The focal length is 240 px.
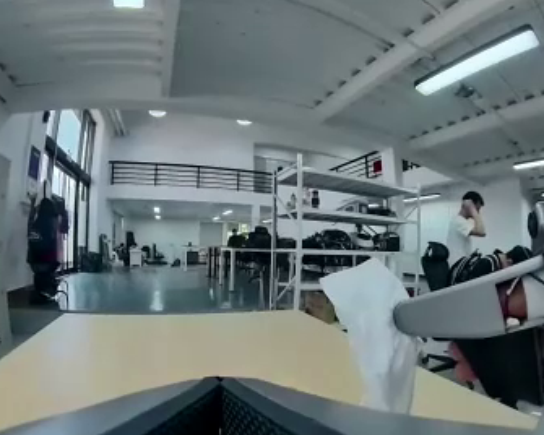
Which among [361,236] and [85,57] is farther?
[361,236]

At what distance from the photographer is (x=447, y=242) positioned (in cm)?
528.6

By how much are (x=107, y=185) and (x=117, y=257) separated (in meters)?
1.397

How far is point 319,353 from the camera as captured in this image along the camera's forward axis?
1.922 feet

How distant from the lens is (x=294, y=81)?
2678mm

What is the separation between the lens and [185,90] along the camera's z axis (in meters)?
2.554

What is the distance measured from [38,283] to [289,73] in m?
3.656

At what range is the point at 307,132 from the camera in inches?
134.50

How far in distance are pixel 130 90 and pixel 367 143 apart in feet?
10.595

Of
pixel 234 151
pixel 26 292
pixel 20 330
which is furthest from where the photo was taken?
pixel 234 151

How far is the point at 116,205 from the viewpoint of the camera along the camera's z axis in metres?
4.175

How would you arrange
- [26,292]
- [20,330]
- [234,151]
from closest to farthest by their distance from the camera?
[20,330] < [26,292] < [234,151]

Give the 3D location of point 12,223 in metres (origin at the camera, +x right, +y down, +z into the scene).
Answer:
(-3.018, -0.081, 1.928)

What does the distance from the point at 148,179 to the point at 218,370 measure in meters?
4.512

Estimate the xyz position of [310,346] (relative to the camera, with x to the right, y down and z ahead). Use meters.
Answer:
(0.120, 0.355, 0.632)

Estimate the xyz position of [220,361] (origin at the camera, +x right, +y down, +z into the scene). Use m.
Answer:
(-0.110, 0.329, 0.490)

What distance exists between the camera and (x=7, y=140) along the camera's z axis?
1.795 m

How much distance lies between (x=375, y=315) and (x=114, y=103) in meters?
3.001

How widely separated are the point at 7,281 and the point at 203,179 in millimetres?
3617

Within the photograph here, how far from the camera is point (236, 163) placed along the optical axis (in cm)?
491.1

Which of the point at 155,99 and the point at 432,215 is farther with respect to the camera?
the point at 432,215

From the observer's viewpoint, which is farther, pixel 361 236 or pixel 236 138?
pixel 236 138

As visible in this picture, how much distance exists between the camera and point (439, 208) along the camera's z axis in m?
5.495
